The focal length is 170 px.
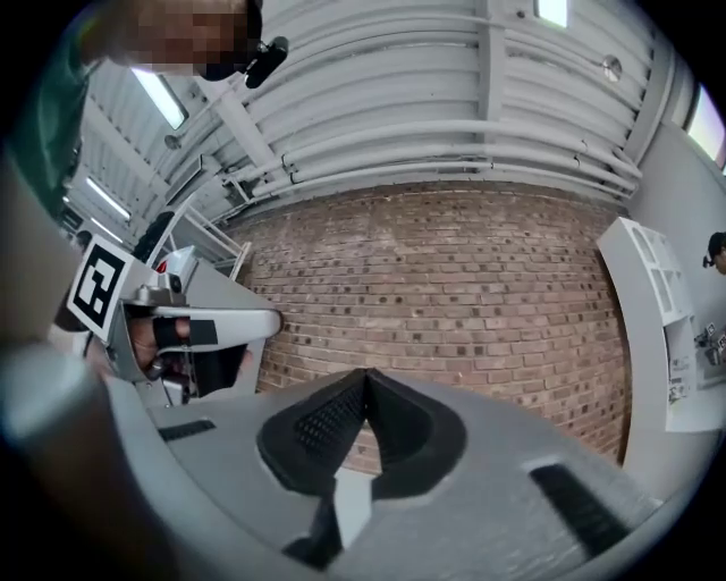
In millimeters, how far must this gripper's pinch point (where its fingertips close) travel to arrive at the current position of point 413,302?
746

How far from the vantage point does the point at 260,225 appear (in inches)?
59.56

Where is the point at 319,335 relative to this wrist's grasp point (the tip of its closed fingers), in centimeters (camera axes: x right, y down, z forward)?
(-23.2, 21.1, 75.2)

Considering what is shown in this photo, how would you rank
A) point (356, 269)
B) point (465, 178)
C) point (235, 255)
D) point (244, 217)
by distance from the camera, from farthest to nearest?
point (244, 217) → point (235, 255) → point (465, 178) → point (356, 269)

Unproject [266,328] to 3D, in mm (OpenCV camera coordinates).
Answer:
(-76, 33, 118)

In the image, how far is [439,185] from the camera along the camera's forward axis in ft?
3.699

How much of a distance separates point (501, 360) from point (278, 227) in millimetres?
1793

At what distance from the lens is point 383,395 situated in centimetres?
8.6

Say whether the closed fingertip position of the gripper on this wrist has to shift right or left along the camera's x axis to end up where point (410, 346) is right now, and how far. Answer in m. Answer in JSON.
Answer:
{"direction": "right", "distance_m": 0.209}

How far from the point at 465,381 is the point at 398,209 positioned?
1.075 metres

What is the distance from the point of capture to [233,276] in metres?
1.115

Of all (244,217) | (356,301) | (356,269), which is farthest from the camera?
(244,217)

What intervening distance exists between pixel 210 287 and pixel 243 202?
1495mm

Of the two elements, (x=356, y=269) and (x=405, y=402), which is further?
(x=356, y=269)

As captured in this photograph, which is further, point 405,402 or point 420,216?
point 420,216

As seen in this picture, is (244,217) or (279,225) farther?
(244,217)

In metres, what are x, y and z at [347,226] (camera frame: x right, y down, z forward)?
(-0.121, -0.410, 1.155)

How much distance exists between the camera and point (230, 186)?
53.49 inches

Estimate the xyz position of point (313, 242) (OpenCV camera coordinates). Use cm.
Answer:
(-36.7, -30.6, 117.4)

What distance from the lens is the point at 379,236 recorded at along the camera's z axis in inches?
41.03

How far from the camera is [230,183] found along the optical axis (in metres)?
1.315

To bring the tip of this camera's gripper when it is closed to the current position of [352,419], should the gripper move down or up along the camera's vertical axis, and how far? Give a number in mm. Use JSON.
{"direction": "down", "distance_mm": 28}

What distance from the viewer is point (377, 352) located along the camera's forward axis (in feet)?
2.472

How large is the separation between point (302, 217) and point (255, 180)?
70.7 cm

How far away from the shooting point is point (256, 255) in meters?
1.298

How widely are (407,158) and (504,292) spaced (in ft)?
3.423

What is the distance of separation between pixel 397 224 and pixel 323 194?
2.700 ft
